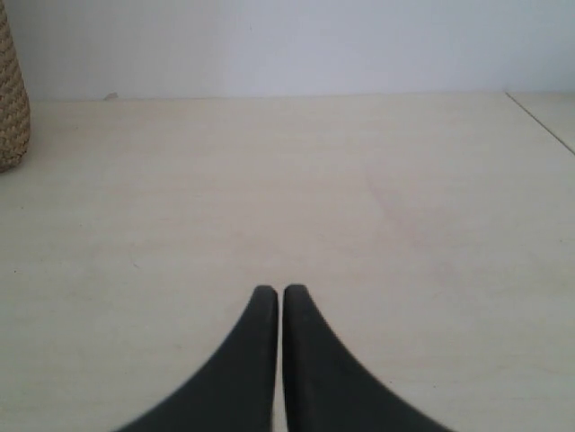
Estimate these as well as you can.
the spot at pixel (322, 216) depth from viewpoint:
42.2 cm
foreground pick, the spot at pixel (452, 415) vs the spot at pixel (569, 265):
the spot at pixel (452, 415)
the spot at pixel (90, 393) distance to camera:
27.8 cm
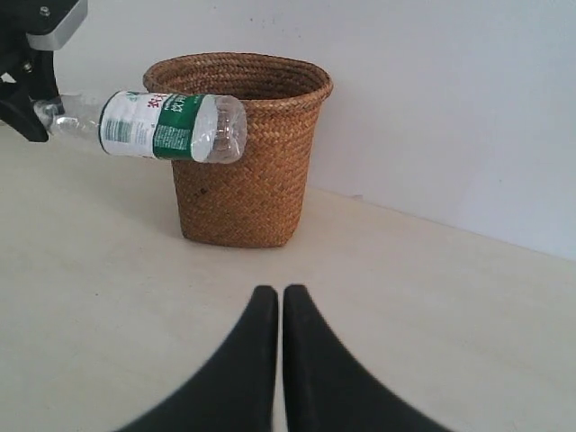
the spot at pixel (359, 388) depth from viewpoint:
7.0 cm
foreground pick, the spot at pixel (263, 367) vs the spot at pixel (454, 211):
the spot at pixel (263, 367)
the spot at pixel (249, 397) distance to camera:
6.7 cm
